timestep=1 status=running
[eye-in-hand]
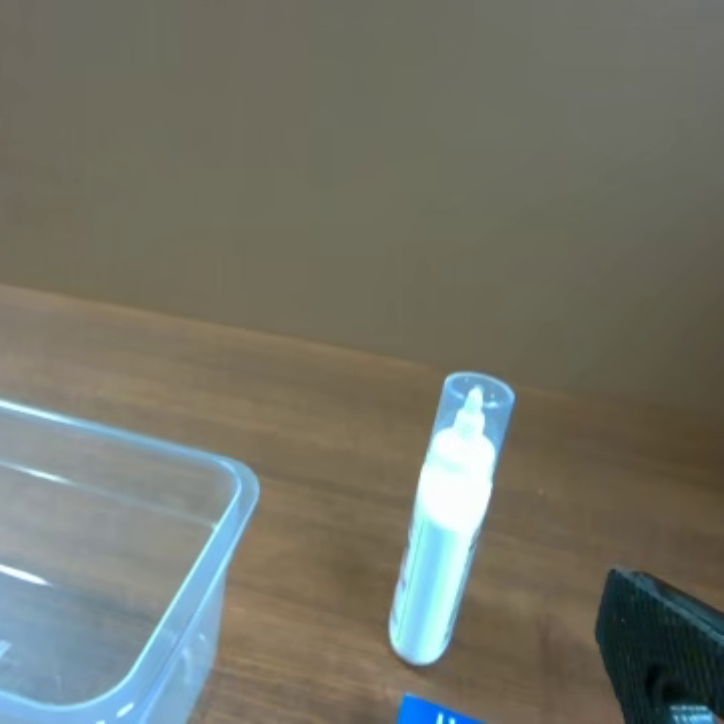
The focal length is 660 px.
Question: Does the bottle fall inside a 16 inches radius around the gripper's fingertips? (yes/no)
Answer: yes

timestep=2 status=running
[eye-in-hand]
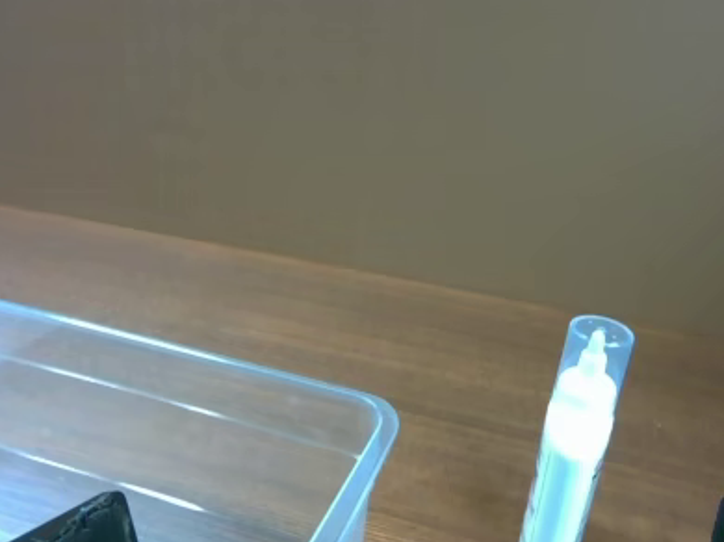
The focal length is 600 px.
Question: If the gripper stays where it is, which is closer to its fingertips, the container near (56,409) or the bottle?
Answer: the bottle

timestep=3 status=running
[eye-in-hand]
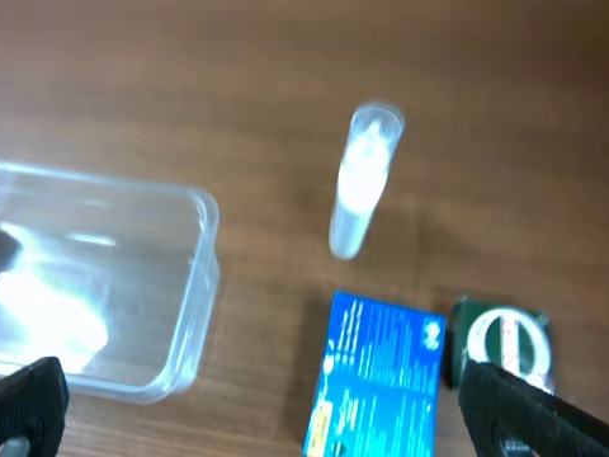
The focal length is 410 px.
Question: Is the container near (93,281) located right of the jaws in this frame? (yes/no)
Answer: no

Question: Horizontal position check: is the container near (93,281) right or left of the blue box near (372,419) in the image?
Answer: left

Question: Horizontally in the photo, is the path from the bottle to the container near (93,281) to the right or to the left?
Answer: left

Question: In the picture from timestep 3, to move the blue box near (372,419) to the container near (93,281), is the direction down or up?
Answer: up

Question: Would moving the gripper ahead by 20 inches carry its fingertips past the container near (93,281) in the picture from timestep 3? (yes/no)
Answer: yes

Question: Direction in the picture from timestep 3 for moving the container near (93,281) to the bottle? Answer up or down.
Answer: up

